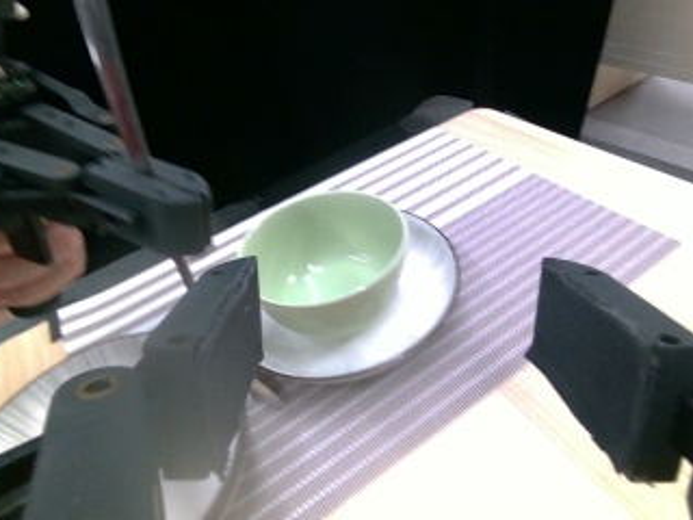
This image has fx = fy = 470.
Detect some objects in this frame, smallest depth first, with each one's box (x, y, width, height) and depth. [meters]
striped placemat: [61, 130, 615, 388], 0.296 m
white plate: [262, 214, 197, 167], 0.365 m
light green bowl: [240, 193, 169, 143], 0.389 m

